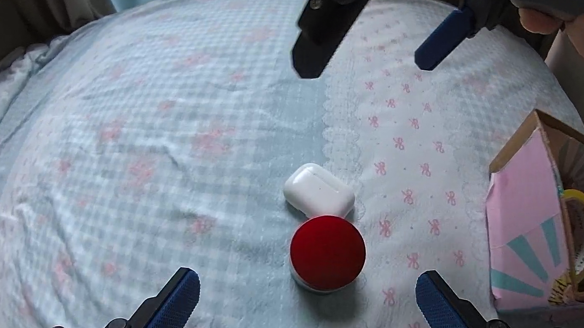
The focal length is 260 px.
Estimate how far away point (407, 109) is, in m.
0.297
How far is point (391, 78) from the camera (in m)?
0.325
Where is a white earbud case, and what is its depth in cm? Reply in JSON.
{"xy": [320, 192], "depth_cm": 22.9}
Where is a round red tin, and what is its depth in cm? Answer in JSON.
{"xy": [328, 252], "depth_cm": 18.5}
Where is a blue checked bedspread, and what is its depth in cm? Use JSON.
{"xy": [183, 151], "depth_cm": 26.3}
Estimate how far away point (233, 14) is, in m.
0.422
